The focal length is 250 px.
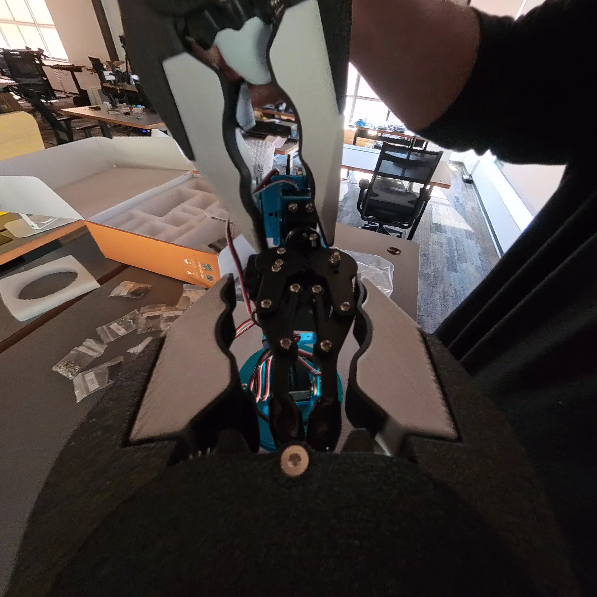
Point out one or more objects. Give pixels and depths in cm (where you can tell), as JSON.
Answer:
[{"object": "black mesh chair", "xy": [400, 193]}, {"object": "crumpled clear bag", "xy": [374, 268]}, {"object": "dark grey table", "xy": [32, 420], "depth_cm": 30.4}, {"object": "open orange box", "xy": [151, 245], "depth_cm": 45.7}, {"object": "dark sleeve", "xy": [533, 80], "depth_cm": 19.6}]

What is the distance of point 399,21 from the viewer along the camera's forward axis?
18.2 cm

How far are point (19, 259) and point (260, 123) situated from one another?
2470mm

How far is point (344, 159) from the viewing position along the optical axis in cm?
233.1

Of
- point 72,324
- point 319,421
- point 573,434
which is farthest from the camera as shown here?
point 72,324

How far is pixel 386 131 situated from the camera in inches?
132.23

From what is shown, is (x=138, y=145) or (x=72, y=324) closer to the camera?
(x=72, y=324)

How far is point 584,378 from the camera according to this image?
0.447ft

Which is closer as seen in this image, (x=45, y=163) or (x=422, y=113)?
(x=422, y=113)

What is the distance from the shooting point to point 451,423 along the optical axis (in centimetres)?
6.2

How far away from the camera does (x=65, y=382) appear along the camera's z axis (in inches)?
13.37

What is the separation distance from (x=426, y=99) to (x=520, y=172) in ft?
13.16

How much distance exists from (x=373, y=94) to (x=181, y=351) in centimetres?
648.3

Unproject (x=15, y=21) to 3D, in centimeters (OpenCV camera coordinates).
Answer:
(-545.0, -534.2, 482.7)

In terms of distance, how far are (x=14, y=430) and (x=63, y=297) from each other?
22.0 centimetres

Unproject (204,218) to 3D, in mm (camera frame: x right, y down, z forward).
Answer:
(-209, -178, 558)

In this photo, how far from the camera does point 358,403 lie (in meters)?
0.07

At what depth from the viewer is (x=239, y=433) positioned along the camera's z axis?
0.06 meters
